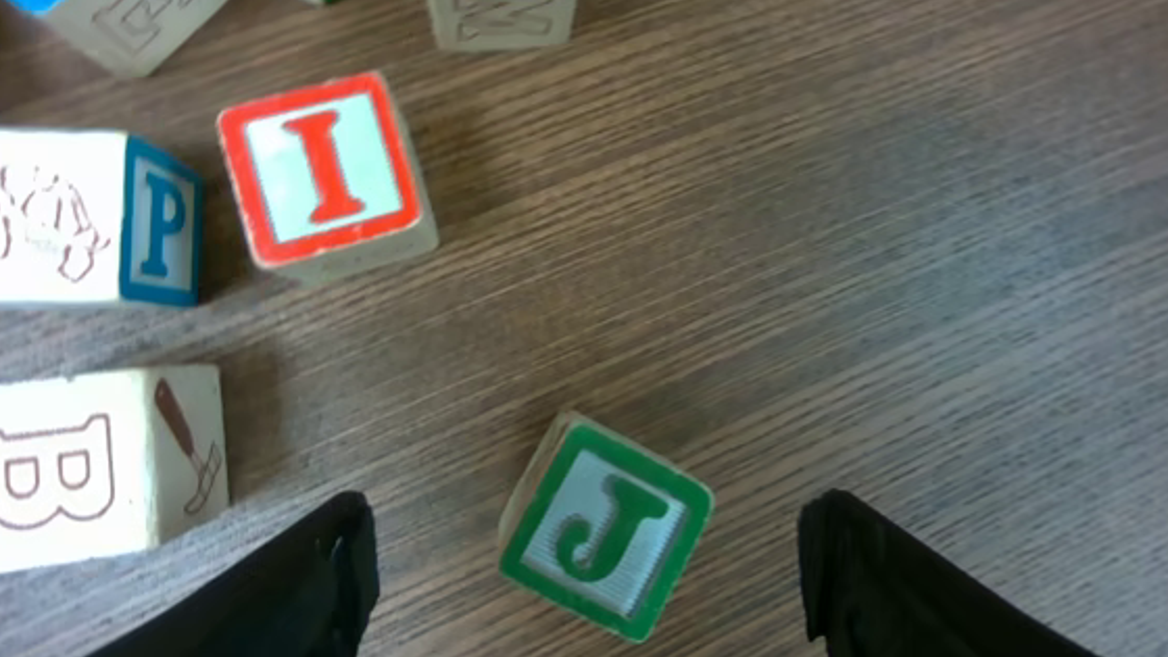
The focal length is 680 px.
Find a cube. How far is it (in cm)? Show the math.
Pixel: (90, 449)
Edge pixels: (79, 375), (102, 555)
Apparent size = √((102 - 79)² + (555 - 375)²) = 181 px
Real size ≈ 3.0 cm
Depth = focal length · real size / apparent size = 680 · 3.0 / 181 = 11.3 cm
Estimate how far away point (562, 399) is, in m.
0.152
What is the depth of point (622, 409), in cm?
15.3
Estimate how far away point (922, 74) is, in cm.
17.0
